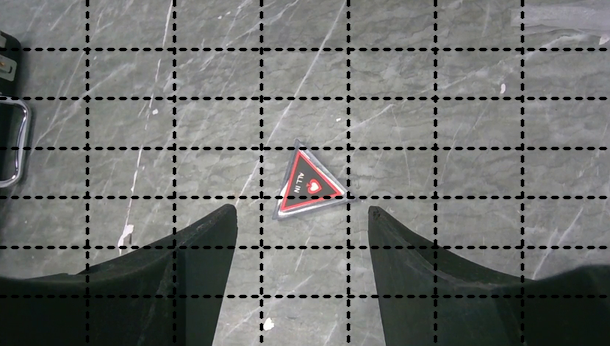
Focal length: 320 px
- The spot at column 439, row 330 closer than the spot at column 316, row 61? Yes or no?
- Yes
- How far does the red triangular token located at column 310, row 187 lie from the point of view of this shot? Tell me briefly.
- About 268 mm.
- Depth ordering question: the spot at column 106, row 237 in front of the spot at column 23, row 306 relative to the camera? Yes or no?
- No
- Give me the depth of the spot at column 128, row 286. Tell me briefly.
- Around 66 mm.
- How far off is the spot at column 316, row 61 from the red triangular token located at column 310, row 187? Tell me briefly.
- ~117 mm
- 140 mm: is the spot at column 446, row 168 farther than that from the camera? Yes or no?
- Yes
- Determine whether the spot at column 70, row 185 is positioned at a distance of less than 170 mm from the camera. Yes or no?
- No
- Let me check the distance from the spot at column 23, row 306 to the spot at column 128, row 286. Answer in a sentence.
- The distance is about 20 mm.
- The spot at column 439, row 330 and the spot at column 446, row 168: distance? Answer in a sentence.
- My estimate is 200 mm.
